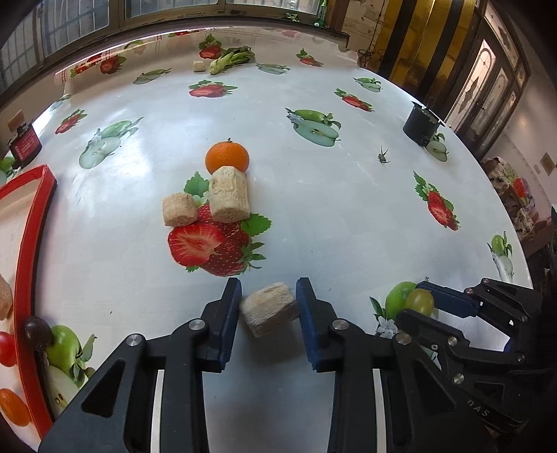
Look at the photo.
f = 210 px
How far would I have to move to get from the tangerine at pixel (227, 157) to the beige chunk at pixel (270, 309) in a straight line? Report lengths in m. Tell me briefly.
Roughly 0.111 meters in a straight line.
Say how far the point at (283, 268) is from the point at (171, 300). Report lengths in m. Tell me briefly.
Around 0.076 meters, point to point.
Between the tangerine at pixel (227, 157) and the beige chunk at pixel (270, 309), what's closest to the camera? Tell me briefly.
That would be the beige chunk.
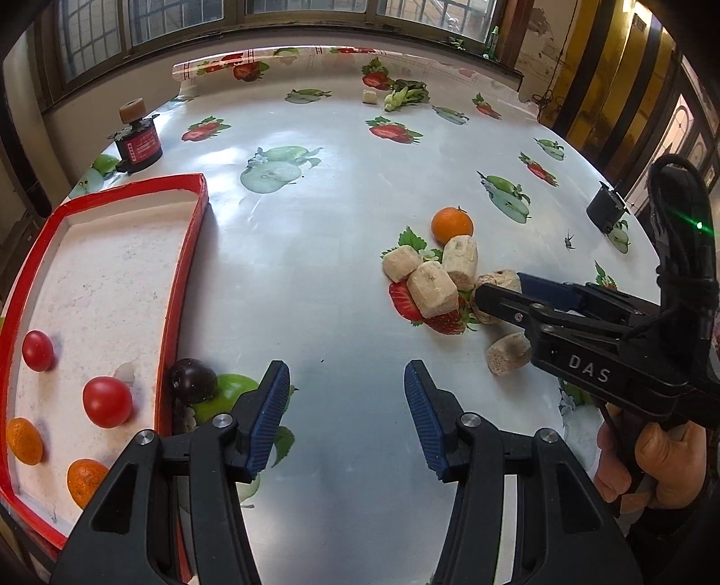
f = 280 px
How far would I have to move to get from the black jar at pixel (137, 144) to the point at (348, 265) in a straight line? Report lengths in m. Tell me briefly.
Roughly 0.301 meters in a straight line.
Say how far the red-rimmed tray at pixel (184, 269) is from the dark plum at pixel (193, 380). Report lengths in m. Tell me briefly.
Around 0.077 meters, point to point.
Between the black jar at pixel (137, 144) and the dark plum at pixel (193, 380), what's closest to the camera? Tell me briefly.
That would be the dark plum.
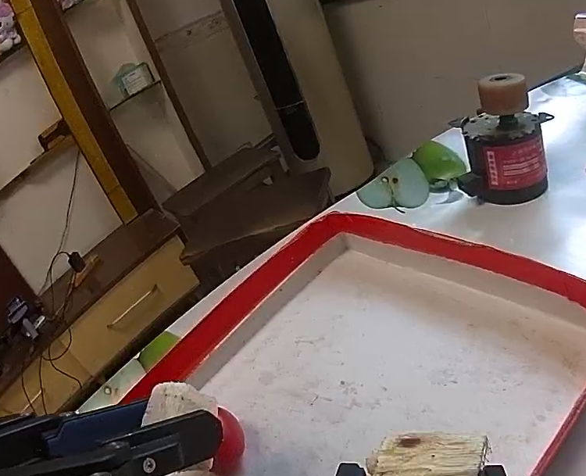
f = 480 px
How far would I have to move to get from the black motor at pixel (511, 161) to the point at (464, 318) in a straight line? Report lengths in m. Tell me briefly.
Roughly 0.131 meters in a straight line.
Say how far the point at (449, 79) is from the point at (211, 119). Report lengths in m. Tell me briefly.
Around 1.017 meters, point to point.
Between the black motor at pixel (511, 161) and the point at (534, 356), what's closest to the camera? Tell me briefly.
That would be the point at (534, 356).
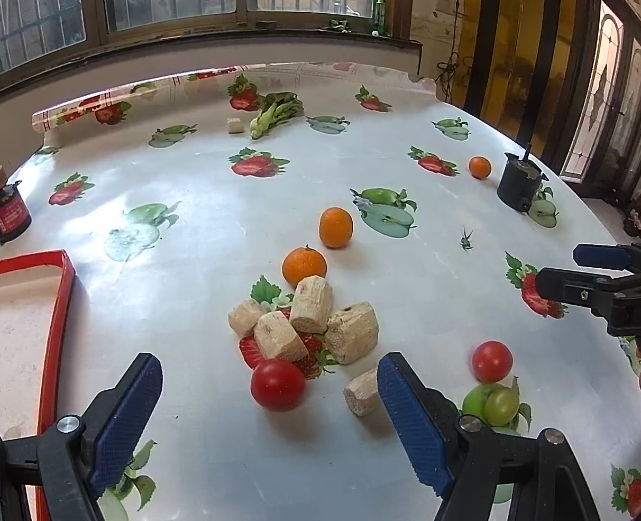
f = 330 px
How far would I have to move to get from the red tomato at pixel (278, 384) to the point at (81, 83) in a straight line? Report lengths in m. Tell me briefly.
Roughly 1.438 meters in a straight line.
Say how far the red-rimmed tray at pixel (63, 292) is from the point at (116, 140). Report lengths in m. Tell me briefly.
Around 0.382 meters, point to point.
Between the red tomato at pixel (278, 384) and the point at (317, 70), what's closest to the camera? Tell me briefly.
That would be the red tomato at pixel (278, 384).
